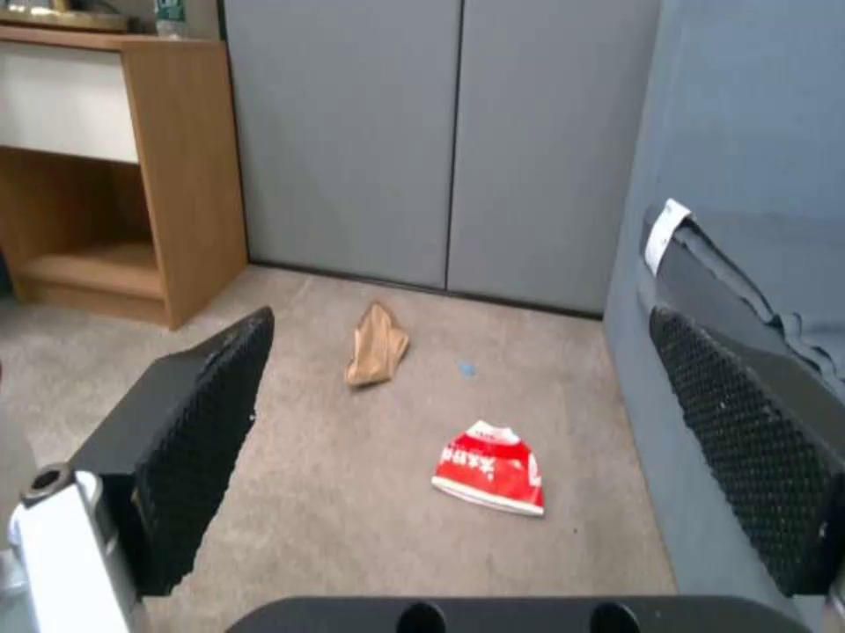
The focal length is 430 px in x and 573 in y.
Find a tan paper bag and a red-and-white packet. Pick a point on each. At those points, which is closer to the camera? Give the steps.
Tan paper bag: pixel (377, 345), depth ≈ 93.1 cm
Red-and-white packet: pixel (490, 467), depth ≈ 68.0 cm
Compare the depths: 68.0 < 93.1
Closer: red-and-white packet
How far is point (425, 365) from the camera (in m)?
0.93
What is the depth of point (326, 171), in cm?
114.4
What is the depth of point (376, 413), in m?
0.81
